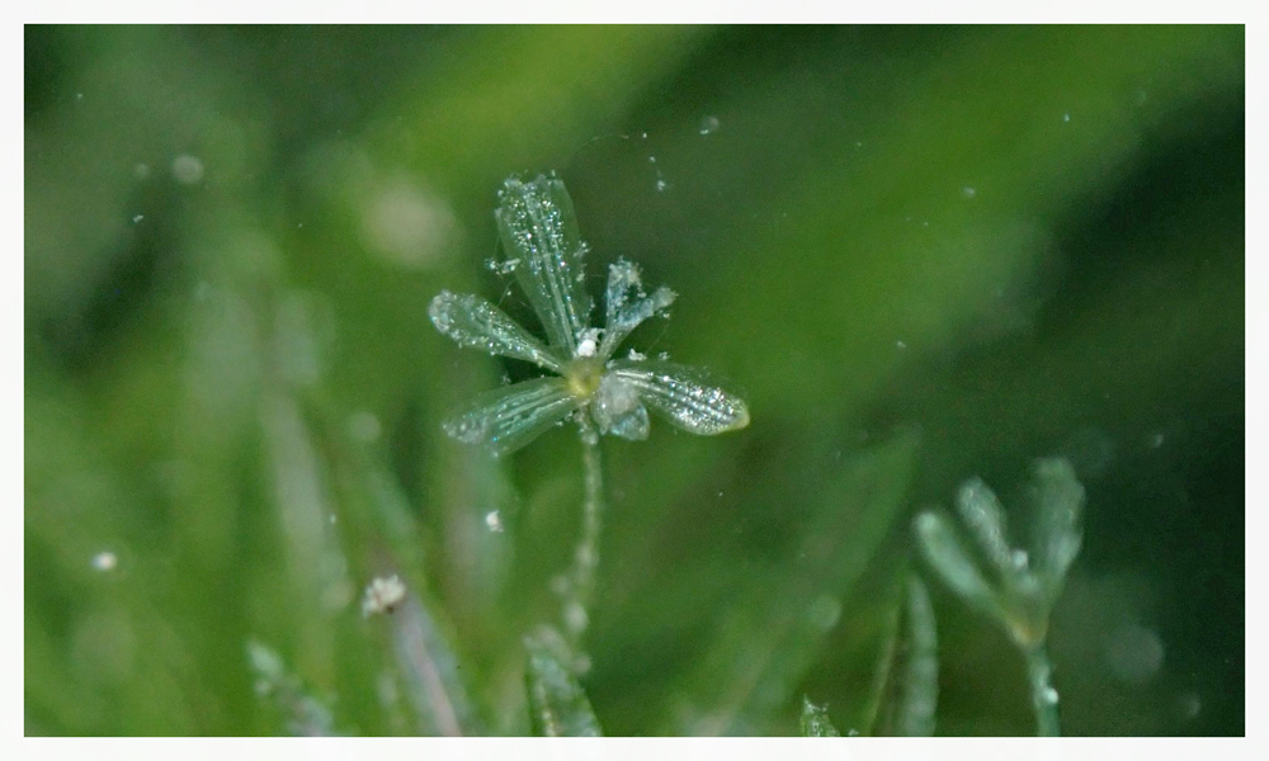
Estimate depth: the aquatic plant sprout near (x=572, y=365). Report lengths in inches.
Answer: 2.0 in
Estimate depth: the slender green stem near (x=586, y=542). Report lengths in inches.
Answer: 2.1 in
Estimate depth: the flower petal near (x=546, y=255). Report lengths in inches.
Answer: 2.0 in
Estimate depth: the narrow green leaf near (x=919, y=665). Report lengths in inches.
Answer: 2.0 in
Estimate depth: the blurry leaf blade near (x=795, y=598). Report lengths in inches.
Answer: 2.1 in
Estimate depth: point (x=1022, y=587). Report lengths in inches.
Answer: 2.1 in
